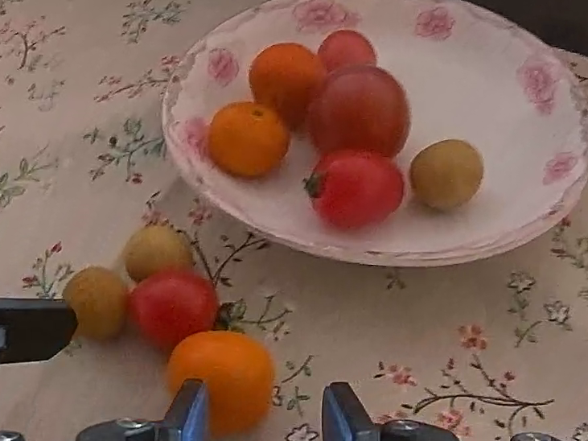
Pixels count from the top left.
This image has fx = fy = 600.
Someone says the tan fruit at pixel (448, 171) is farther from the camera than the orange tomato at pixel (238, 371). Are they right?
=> yes
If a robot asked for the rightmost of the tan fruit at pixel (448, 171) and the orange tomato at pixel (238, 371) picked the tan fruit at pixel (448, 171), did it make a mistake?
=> no
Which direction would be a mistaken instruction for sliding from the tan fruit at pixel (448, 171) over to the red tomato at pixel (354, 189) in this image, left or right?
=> right
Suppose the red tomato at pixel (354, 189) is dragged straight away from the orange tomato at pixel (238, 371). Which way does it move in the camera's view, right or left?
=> right
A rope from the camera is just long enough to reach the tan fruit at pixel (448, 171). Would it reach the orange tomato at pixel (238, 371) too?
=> yes
